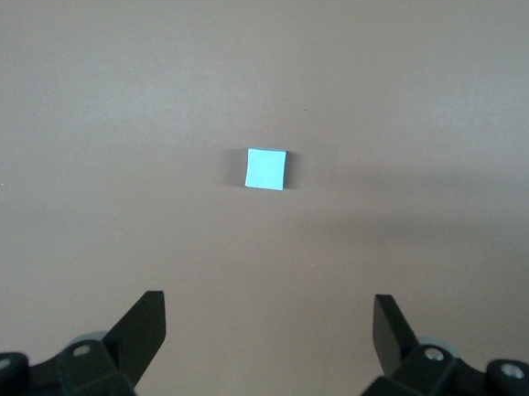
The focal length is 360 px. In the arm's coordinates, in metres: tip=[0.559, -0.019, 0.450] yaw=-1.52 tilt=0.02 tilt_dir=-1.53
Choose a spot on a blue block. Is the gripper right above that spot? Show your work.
Blue block: at (265, 169)
Where the gripper would land: (280, 193)
Gap right in the picture ≈ -0.022 m
Gap up in the picture ≈ 0.045 m
Picture right, in the arm's axes = (cos(yaw), sin(yaw)) = (cos(-1.52), sin(-1.52)) = (0.051, -0.999)
Picture up, in the arm's axes = (-sin(yaw), cos(yaw)) = (0.999, 0.051)
Move = gap right × picture right + gap up × picture up = -0.022 × (0.051, -0.999) + 0.045 × (0.999, 0.051) = (0.044, 0.024) m
New position = tip + move = (0.559, -0.019) + (0.044, 0.024) = (0.603, 0.005) m
Length of the move = √(0.044² + 0.024²) = 0.050 m
Lined up (within 0.02 m)? 0.050 ≥ 0.02, so no
